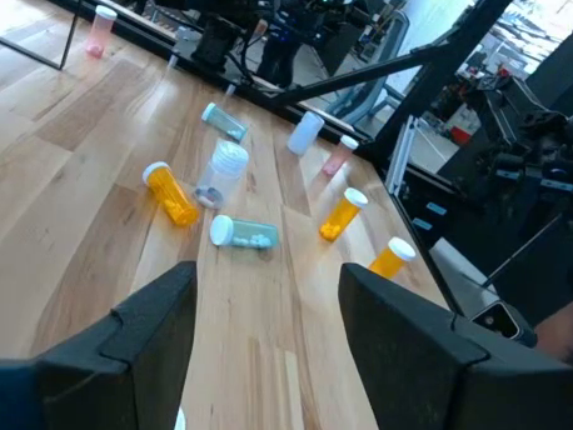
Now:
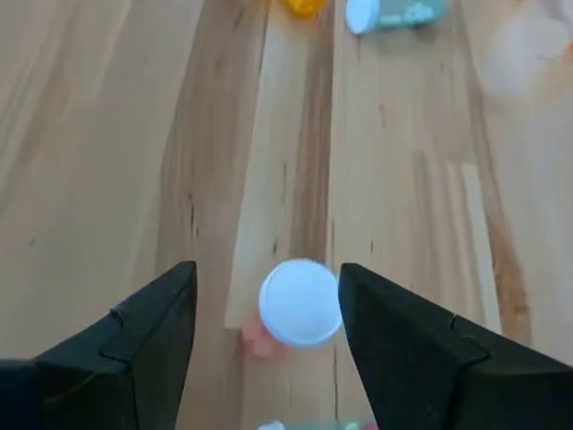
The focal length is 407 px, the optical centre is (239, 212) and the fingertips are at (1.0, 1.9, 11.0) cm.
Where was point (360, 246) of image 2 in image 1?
[203, 408]
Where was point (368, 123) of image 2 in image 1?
[218, 310]
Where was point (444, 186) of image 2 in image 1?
[271, 367]
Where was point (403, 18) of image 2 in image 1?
[249, 241]
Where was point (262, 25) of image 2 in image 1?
[147, 225]
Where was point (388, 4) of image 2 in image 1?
[239, 229]
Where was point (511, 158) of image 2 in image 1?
[319, 351]
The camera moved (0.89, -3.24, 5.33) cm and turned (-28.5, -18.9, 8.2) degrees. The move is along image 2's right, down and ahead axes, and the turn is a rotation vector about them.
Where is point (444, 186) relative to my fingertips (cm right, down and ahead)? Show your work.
In image 1: (271, 367)
Lens distortion: small
Corrected for the turn = (271, 367) rotated by (28.5, 18.9, -8.2) degrees = (420, 144)
Disparity in y = 144 - 186 = -42 px
Pixels from centre = 144 - 212 = -68 px
Depth = (focal length * move down - pixels from centre * move ahead) / disparity = (407 * (-3.24) - (-68) * 5.33) / (-42) = (-1318.68 - (-362.44)) / (-42) = -956.24 / (-42) = 22.8 cm
Right of the camera = (x - centre x) * depth / focal length = (444 - 239) * 22.8 / 407 = 11.5 cm
Down from the camera = (y - centre y) * depth / focal length = (186 - 212) * 22.8 / 407 = -1.5 cm
Offset = (right, down, depth) - fingertips = (11.5, -1.5, 22.8) - (1.0, 1.9, 11.0) = (10.5, -3.4, 11.8) cm
If I closed now, would that point be between the fingertips? no
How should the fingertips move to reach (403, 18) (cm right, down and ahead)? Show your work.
In image 1: (249, 241)
Lens distortion: small, but the shift is too small to rely on once the turn is undone
Depth by eye: about 26.9 cm
Right of the camera: about 11.0 cm
Down from the camera: about -13.0 cm
Offset = (right, down, depth) - fingertips = (11.0, -13.0, 26.9) - (1.0, 1.9, 11.0) = (10.0, -14.9, 15.9) cm
If I closed now, would that point be between the fingertips? no
